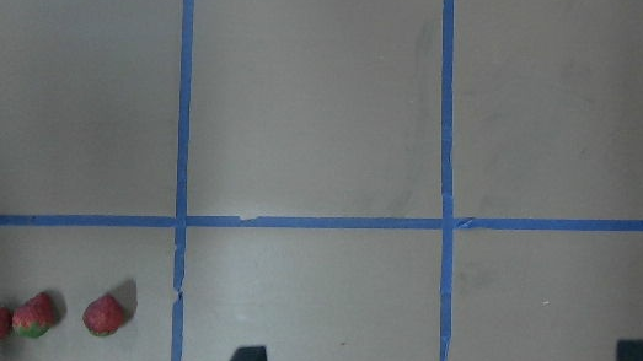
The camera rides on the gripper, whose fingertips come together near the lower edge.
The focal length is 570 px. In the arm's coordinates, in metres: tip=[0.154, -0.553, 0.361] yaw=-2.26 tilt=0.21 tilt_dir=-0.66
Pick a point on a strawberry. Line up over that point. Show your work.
Strawberry: at (105, 316)
Where the gripper would land: (416, 257)
Gap right in the image ≈ -0.271 m
Gap up in the image ≈ -0.043 m
Image right, in the arm's axes = (cos(yaw), sin(yaw)) = (cos(-2.26), sin(-2.26)) = (-0.636, -0.772)
Image up, in the arm's axes = (-sin(yaw), cos(yaw)) = (0.772, -0.636)
Move = gap right · image right + gap up · image up = -0.271 · (-0.636, -0.772) + (-0.043) · (0.772, -0.636) = (0.139, 0.237) m
New position = tip + move = (0.154, -0.553) + (0.139, 0.237) = (0.293, -0.316) m
Distance to move = √(0.139² + 0.237²) = 0.275 m
Already lined up (within 0.02 m)? 0.275 ≥ 0.02, so no
